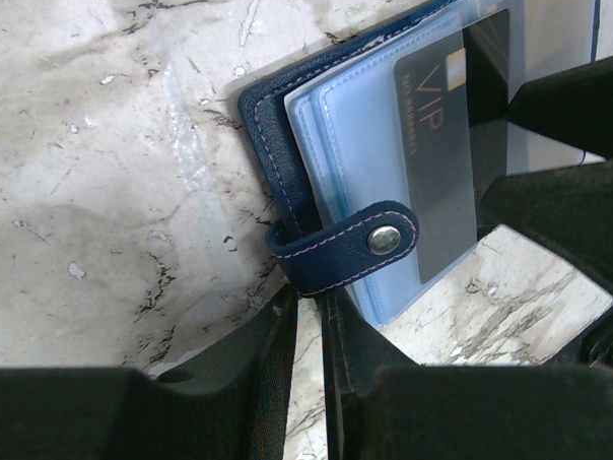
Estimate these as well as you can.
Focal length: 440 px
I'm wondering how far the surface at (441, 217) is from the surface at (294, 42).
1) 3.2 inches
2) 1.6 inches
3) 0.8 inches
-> 1)
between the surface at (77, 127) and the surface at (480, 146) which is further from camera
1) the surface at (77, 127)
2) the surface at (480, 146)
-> 2)
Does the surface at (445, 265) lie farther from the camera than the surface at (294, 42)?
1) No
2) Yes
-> 2)
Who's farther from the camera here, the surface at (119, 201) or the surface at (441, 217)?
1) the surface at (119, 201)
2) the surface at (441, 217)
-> 2)
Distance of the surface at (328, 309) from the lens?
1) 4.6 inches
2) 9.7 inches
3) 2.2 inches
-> 1)
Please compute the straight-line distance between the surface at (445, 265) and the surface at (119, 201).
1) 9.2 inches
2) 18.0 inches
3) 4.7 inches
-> 3)
